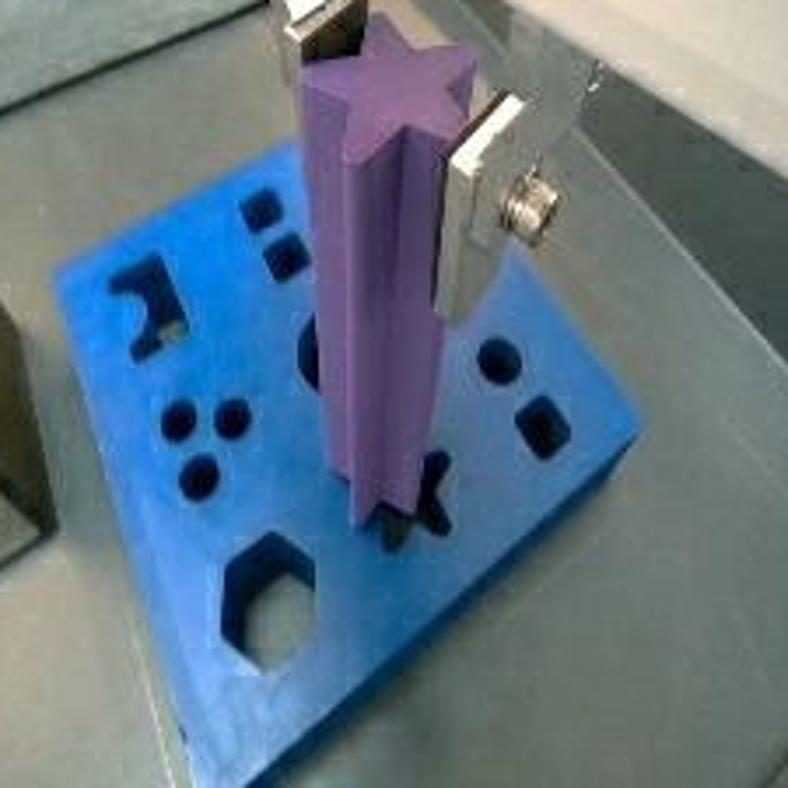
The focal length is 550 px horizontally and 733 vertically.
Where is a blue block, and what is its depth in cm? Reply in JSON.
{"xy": [204, 302], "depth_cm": 29.8}
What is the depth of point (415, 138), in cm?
11.2
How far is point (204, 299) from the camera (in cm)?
30.0
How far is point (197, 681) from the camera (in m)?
0.218
